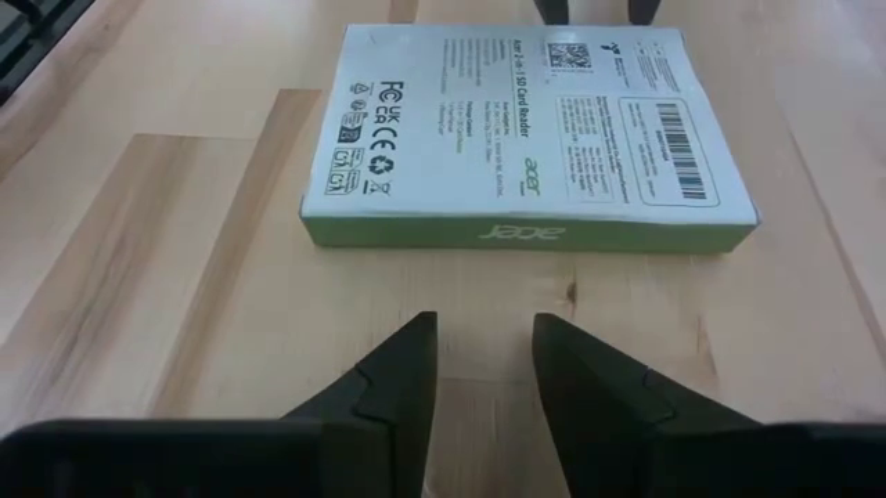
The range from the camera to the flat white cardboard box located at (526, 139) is 12 cm.
